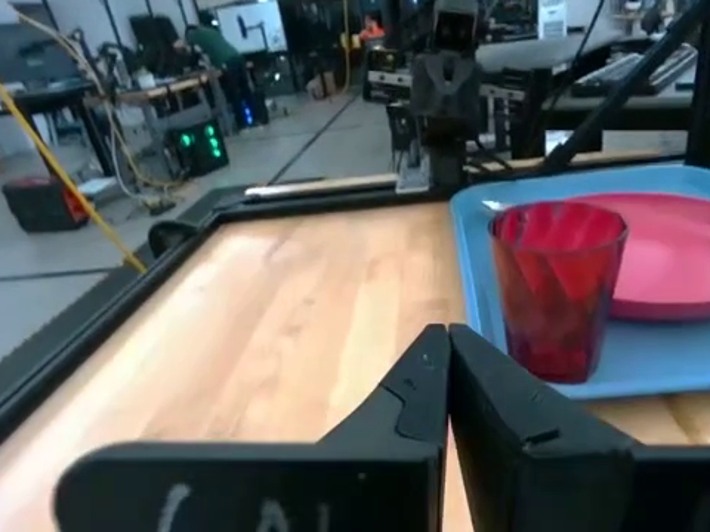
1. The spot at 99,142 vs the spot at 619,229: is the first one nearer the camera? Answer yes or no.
No
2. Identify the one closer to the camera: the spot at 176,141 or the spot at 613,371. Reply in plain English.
That would be the spot at 613,371.
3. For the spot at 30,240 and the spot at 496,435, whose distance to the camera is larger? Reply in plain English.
Farther: the spot at 30,240
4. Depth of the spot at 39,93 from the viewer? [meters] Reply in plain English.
It's about 3.71 m away.
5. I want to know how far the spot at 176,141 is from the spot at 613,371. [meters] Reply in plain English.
Just about 4.67 m.
